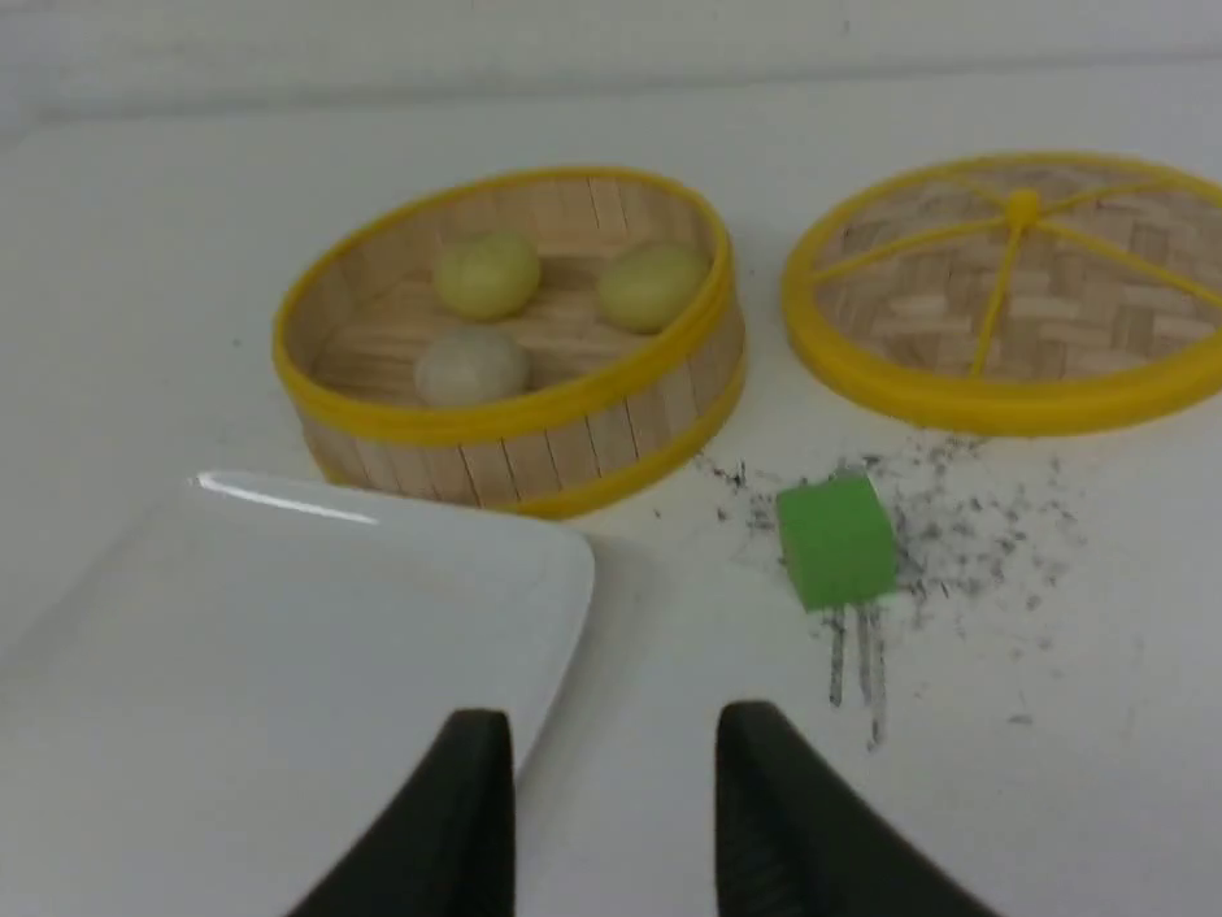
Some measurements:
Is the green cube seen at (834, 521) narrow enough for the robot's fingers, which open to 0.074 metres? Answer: yes
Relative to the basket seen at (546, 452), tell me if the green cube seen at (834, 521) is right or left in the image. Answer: right
